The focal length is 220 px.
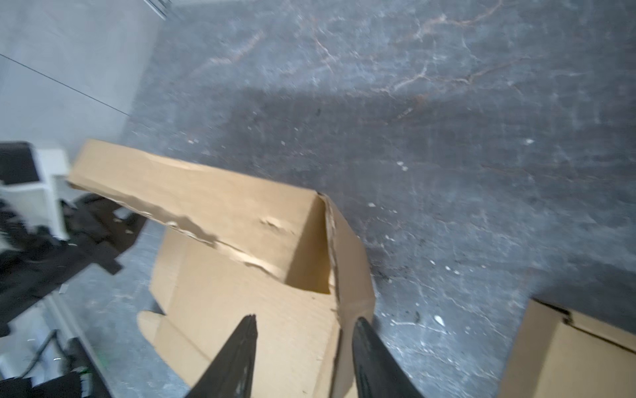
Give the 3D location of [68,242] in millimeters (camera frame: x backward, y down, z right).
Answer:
(-242, 44, -256)

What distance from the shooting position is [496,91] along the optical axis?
224mm

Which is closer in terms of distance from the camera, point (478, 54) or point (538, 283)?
point (538, 283)

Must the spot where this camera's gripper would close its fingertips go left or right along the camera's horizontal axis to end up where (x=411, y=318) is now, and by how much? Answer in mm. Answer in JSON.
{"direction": "right", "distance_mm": 109}

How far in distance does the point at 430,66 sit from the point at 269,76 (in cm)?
23.1

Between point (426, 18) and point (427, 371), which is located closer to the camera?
point (427, 371)

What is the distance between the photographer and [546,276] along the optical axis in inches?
7.36

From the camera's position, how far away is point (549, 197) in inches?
7.66

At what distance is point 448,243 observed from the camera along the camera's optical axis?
8.67 inches

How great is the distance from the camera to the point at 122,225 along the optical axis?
11.14 inches

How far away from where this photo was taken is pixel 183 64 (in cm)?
47.4

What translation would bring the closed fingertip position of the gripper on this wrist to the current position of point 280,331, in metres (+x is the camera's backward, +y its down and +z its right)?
(-0.184, 0.103, -0.028)

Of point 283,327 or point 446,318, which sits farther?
point 283,327

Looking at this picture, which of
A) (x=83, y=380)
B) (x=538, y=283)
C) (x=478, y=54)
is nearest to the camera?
(x=538, y=283)

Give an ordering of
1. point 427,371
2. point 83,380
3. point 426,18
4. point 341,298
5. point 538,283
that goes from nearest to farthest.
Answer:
point 341,298
point 538,283
point 427,371
point 426,18
point 83,380

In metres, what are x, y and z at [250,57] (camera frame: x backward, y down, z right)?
(-0.387, -0.230, -0.093)

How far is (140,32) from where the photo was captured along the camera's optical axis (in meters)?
0.580

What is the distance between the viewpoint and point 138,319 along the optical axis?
1.289 ft

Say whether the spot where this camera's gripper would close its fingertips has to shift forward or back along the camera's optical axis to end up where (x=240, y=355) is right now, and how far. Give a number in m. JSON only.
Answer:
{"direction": "back", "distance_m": 0.022}

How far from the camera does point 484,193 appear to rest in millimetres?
215

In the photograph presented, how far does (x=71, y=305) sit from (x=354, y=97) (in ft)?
2.407

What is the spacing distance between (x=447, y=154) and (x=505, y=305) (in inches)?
5.46

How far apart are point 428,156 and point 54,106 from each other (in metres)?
0.753

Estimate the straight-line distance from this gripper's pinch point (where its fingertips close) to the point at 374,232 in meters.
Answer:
0.178

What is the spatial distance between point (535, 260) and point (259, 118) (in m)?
0.358

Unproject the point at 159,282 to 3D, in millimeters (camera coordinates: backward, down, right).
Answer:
(-384, 134, -248)

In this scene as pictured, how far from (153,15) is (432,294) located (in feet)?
2.756
